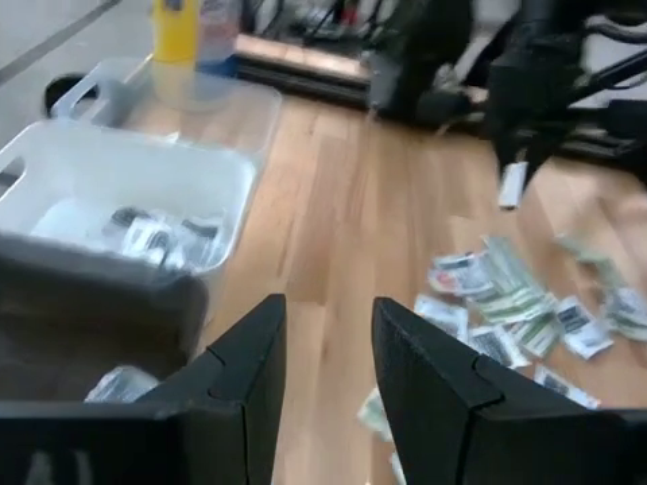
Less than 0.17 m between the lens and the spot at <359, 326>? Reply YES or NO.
NO
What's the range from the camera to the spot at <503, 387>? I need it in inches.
It's 2.6 in away.
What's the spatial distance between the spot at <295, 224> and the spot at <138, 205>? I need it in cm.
Around 15.6 cm, point to point.
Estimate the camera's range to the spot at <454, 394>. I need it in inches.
Looks like 2.6 in.
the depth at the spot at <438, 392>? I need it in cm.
Approximately 7.1 cm.
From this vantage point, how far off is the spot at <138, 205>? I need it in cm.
It's 40.3 cm away.
